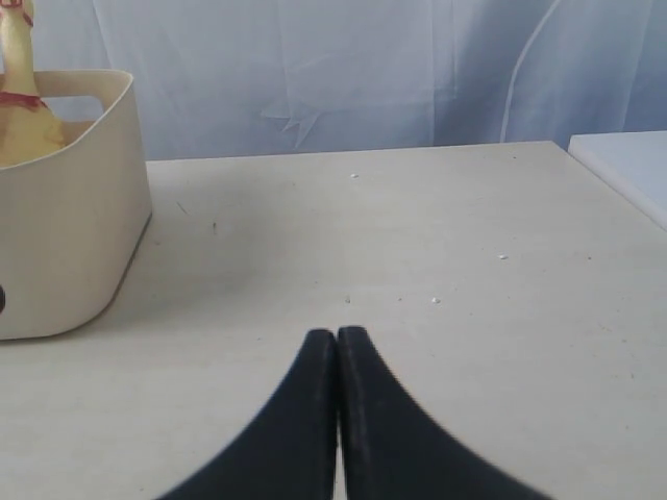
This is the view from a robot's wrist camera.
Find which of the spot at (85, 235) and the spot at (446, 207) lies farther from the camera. The spot at (446, 207).
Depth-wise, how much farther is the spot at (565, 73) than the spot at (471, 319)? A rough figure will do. Approx. 15 inches.
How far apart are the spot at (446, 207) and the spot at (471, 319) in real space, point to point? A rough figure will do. Approx. 7 inches.
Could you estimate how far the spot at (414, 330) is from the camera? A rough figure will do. Approx. 16 inches.
